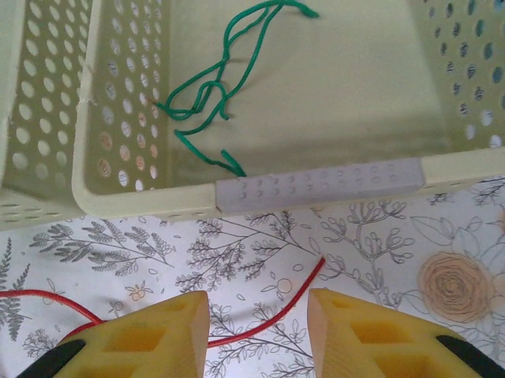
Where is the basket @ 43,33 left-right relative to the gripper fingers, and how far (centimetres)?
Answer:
12.9cm left
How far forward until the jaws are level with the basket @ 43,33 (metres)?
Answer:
0.140m
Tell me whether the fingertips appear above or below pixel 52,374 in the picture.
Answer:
above
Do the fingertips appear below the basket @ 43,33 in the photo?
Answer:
yes
